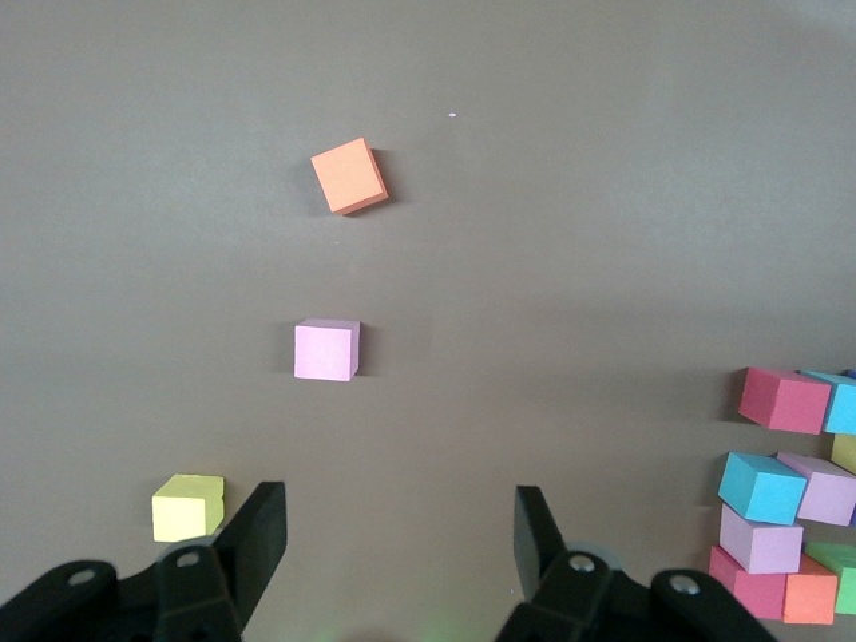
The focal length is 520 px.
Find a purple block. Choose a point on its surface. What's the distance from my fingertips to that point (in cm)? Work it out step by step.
Where the fingertips would meet: at (399, 522), depth ≈ 16.4 cm
Purple block: at (831, 488), depth ≈ 60.6 cm
Ahead = object depth - fingertip depth = 60.6 - 16.4 = 44.2 cm
Right of the fingertips ≈ 48.1 cm
Down from the fingertips ≈ 12.9 cm
Straight-line distance = sqrt(ahead^2 + right^2 + down^2) = sqrt(44.2^2 + 48.1^2 + 12.9^2) = 66.6 cm
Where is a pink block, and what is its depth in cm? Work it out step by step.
Position in the image: (325, 341)
Opposite edges: (296, 348), (357, 351)
Size in pixels = sqrt((357 - 296)^2 + (351 - 348)^2) = 61 px
Actual size ≈ 6.8 cm
Distance from the camera = focal length * actual size / size in pixels = 520 * 6.8 / 61 = 58.0 cm
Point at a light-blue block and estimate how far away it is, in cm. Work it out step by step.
Position in the image: (763, 488)
Opposite edges: (753, 521), (770, 457)
Size in pixels = sqrt((770 - 753)^2 + (521 - 457)^2) = 66 px
Actual size ≈ 8.3 cm
Distance from the camera = focal length * actual size / size in pixels = 520 * 8.3 / 66 = 65.4 cm
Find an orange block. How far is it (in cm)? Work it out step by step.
Position in the image: (352, 183)
Opposite edges: (337, 147), (362, 208)
Size in pixels = sqrt((362 - 337)^2 + (208 - 147)^2) = 66 px
Actual size ≈ 6.7 cm
Distance from the camera = focal length * actual size / size in pixels = 520 * 6.7 / 66 = 52.8 cm
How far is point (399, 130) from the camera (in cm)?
59.5
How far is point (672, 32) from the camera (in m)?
0.577
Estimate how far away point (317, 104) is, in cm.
59.1
